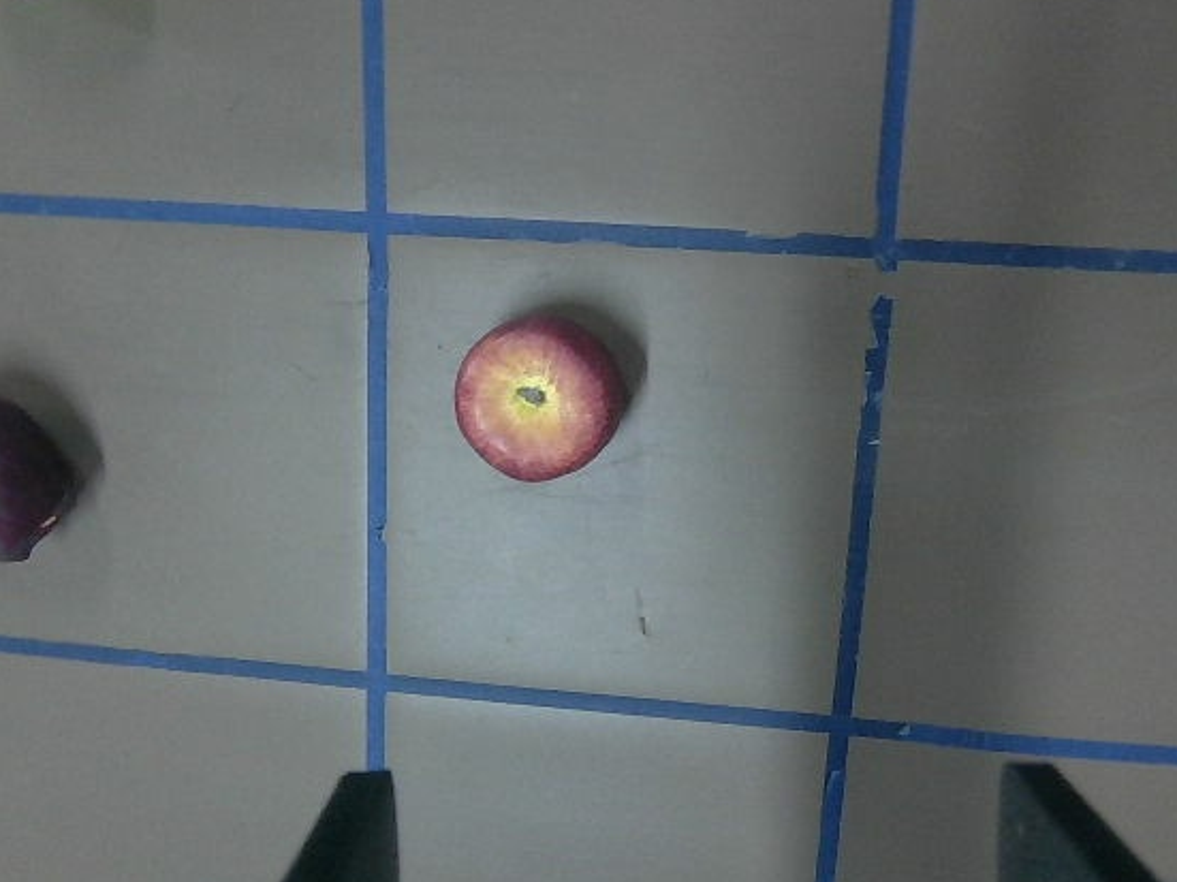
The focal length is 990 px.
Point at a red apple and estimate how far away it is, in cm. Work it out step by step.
Location: (539, 385)
Edge pixels: (480, 454), (596, 338)
Size in the image = √((596 - 480)² + (454 - 338)²) = 164 px
Actual size ≈ 6.5 cm
Depth = focal length × actual size / size in the image = 990 × 6.5 / 164 = 39.2 cm
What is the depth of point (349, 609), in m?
0.440
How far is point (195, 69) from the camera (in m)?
0.382
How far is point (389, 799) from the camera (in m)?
0.142
